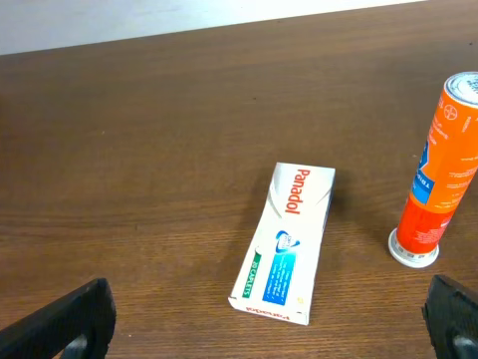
How wide is the white pill box, for grasping purposes, in centimeters? Answer: 4.6 centimeters
Work out how far the white cap at column 416, row 260 is from the camera's viewpoint. Give it in centimeters. Answer: 22.7 centimeters
What distance is the white pill box from the camera at, in centimeters? Answer: 20.3 centimeters
